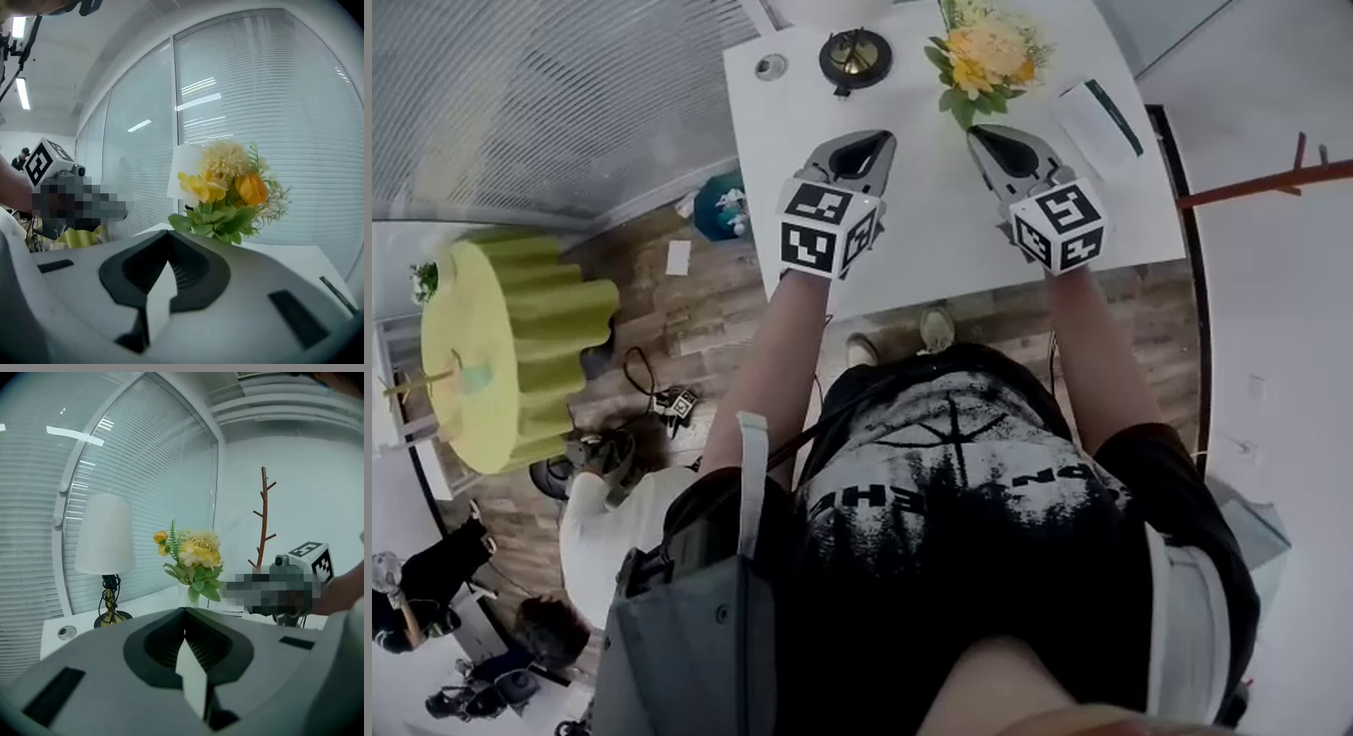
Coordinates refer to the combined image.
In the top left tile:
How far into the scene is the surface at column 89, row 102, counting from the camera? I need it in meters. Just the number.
1.533

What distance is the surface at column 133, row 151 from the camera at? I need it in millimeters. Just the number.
761

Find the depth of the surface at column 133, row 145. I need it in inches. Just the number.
29.9

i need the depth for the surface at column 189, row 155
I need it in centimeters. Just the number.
32.5

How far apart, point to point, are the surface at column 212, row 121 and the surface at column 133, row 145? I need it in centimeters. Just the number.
59.7

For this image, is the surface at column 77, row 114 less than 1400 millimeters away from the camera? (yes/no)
no

